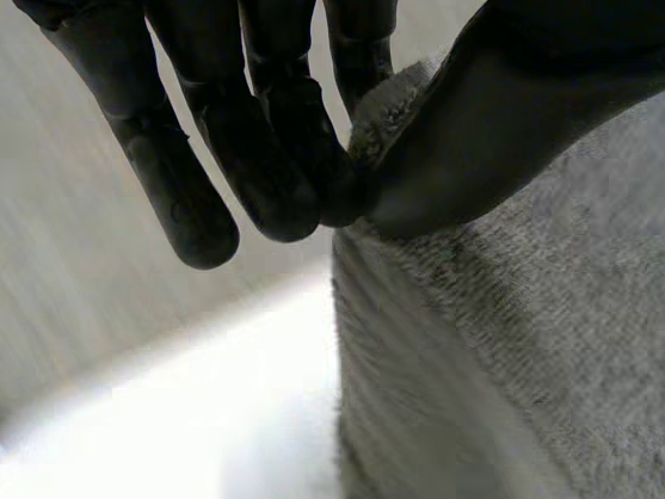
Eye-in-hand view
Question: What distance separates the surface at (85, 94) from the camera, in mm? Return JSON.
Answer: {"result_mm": 470}

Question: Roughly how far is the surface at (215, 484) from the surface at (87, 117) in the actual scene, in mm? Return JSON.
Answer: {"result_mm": 369}

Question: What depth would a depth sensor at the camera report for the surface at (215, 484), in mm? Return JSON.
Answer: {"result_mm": 354}

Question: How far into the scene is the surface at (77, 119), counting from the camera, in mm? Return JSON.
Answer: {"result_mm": 472}

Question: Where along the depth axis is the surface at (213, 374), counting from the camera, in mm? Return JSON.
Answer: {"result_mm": 480}

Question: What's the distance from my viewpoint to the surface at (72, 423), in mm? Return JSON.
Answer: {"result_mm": 490}

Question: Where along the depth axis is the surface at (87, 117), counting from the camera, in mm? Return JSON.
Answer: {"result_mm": 475}

